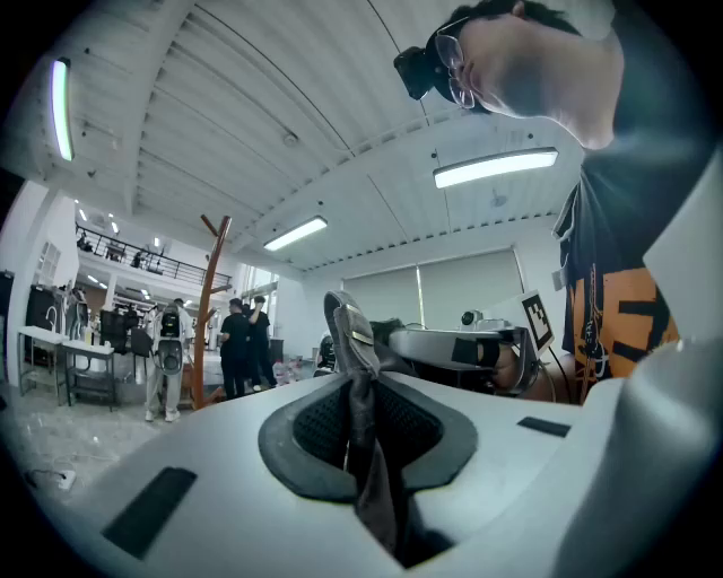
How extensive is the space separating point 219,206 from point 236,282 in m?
5.907

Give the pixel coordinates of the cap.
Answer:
[347,330]

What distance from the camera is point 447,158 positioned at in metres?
1.436

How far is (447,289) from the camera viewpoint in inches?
117.64

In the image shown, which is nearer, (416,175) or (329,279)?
(416,175)

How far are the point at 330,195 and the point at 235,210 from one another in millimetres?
1471

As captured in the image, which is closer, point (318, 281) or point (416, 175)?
point (416, 175)

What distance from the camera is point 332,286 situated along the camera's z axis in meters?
4.115

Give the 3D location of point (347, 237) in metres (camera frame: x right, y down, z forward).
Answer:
(-0.286, -0.912, 3.035)

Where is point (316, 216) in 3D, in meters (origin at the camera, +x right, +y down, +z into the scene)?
(-0.553, -0.855, 1.917)

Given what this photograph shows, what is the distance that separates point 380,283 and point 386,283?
0.520 ft

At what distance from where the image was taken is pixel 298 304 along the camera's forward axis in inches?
181.01

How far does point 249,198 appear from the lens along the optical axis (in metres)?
1.876

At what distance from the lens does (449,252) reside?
9.462ft

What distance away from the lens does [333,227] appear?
270.2cm

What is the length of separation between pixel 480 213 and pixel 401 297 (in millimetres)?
2071

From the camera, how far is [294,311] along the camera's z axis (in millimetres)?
4652

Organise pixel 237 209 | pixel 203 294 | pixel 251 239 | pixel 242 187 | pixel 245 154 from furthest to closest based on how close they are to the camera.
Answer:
pixel 251 239
pixel 237 209
pixel 242 187
pixel 245 154
pixel 203 294
